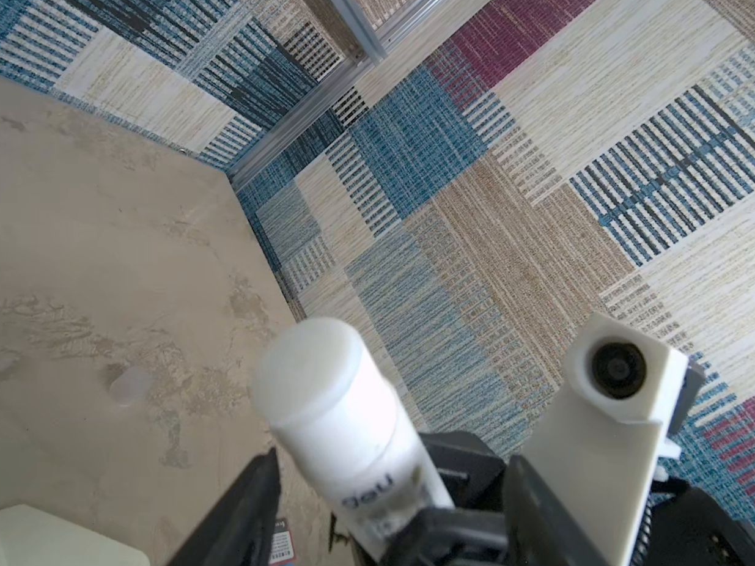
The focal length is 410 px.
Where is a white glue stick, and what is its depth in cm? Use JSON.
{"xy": [324, 398], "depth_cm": 7.4}
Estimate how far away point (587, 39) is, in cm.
66.5
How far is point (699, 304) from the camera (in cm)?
56.6
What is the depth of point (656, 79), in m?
0.619
